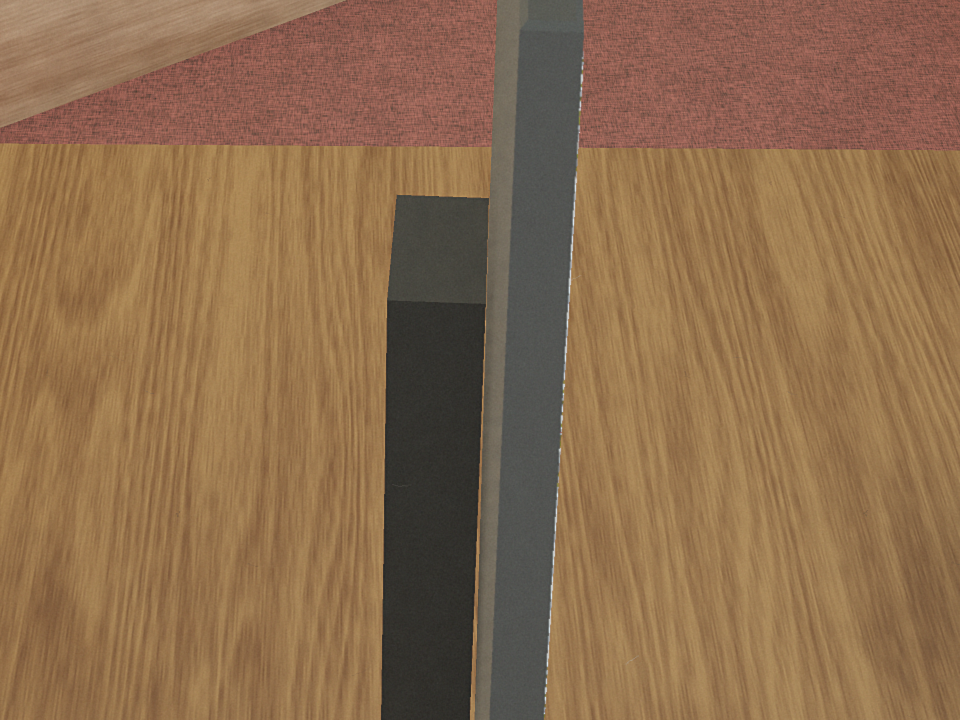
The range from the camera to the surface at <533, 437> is 0.35 m.
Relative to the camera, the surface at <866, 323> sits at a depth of 1.18 m.
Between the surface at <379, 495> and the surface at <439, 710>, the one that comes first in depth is the surface at <439, 710>.
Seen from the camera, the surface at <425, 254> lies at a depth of 0.67 m.
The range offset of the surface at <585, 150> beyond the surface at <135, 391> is 0.20 m.
